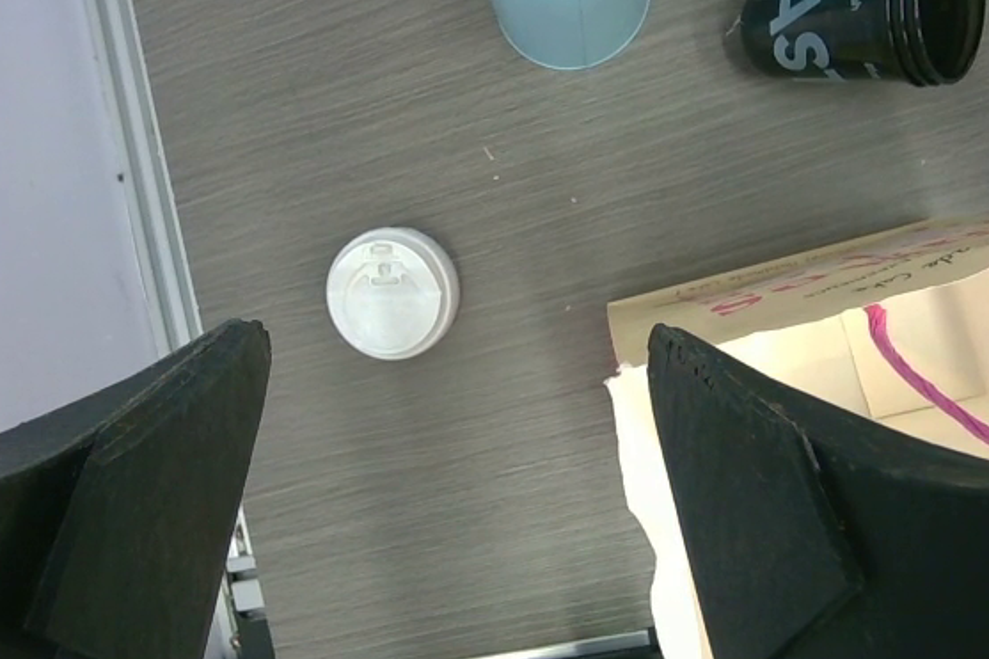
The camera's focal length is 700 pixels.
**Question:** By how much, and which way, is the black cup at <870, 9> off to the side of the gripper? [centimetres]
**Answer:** right by 20.3 cm

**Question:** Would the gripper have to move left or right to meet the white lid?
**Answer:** left

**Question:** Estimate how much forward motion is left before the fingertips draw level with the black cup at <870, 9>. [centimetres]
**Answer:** 22.7 cm

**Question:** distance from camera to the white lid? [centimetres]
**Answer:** 46.6 cm

